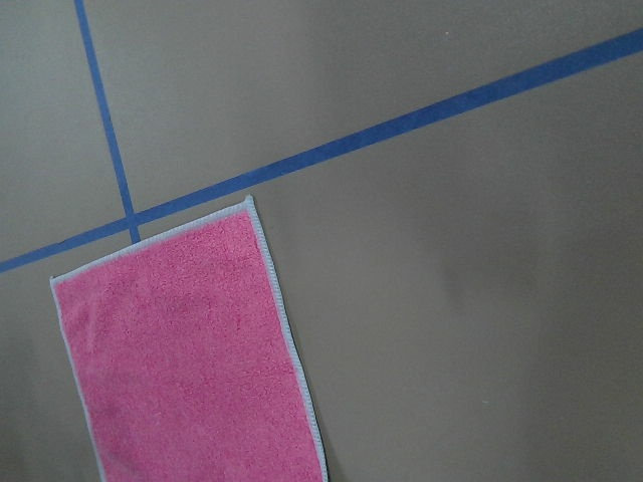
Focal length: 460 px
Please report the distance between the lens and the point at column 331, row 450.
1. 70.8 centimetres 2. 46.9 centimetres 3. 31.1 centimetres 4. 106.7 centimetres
3
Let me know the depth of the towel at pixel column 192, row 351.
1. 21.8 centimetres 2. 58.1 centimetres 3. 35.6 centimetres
3
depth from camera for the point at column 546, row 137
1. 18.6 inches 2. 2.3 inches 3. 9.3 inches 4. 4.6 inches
3
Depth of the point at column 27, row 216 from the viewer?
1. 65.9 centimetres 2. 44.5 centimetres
2
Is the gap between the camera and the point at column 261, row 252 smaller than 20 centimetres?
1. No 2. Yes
1
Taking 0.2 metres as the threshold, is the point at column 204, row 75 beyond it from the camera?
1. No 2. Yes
2
